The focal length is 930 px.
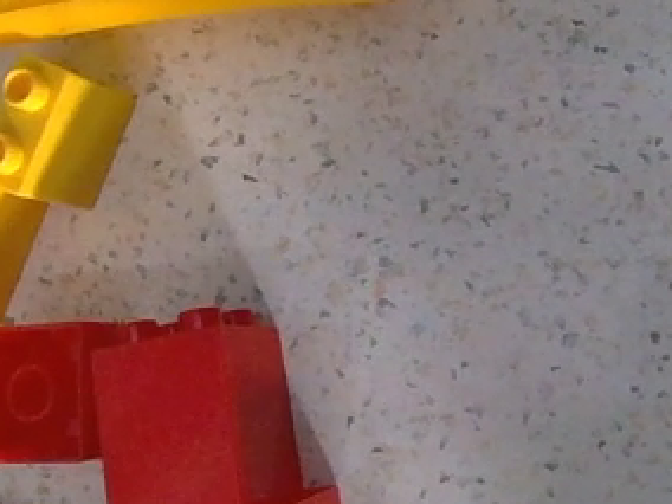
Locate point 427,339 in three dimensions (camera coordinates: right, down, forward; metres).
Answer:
(0.021, 0.020, 0.211)

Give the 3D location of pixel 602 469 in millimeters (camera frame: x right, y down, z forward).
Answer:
(57, 46, 196)

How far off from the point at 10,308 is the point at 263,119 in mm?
86

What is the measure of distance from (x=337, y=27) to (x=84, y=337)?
0.310 ft

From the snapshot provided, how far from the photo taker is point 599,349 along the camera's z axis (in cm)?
19.8

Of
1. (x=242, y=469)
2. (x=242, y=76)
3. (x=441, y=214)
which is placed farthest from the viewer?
(x=242, y=76)

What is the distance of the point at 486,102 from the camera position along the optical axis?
8.29 inches

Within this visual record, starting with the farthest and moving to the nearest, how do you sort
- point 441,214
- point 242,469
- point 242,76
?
point 242,76 → point 441,214 → point 242,469

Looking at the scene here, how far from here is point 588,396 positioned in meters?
0.198

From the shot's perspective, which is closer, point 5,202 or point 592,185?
point 592,185

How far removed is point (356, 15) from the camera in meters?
0.224

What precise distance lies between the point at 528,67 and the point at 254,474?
108 mm

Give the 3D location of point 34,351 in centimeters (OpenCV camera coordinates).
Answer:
(-7.0, 2.3, 22.1)

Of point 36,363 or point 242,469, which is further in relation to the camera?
point 36,363

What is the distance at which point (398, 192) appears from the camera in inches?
8.51

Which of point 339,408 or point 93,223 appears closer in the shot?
point 339,408

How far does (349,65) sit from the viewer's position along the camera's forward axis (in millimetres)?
223

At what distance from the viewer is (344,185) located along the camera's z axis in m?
0.221

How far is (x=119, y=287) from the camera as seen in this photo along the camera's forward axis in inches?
9.46

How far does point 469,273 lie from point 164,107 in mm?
91

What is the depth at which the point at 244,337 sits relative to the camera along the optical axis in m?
0.205

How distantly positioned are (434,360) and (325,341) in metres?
0.027

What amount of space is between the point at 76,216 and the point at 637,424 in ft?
0.489
